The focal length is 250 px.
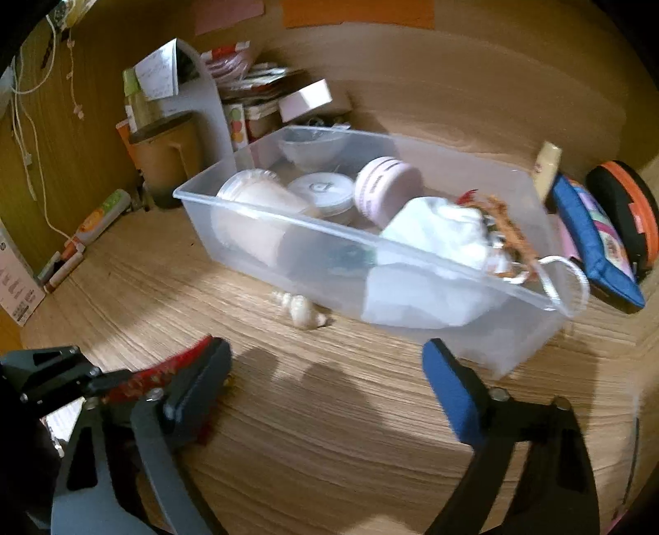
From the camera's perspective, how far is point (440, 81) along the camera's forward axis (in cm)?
22.8

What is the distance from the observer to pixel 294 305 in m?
0.161

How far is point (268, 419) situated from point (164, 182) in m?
0.283

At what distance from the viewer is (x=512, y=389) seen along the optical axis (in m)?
0.119

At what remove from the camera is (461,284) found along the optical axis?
9.9cm

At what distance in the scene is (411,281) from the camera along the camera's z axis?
11.4 cm

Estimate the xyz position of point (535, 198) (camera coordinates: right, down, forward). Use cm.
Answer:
(15.4, -5.5, 13.3)

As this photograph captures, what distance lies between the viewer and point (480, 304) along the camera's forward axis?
10.1 centimetres

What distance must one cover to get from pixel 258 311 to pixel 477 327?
140mm

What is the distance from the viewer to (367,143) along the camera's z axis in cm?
22.2

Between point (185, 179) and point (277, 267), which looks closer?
point (277, 267)

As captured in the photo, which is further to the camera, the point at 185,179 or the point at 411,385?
the point at 185,179

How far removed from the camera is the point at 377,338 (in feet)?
0.512

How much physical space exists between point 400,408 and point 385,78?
35.6 centimetres

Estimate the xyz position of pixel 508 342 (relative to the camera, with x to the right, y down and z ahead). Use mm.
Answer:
(97, 36, 105)

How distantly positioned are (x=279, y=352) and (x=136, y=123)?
0.362 metres

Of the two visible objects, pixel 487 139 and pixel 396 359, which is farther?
pixel 487 139
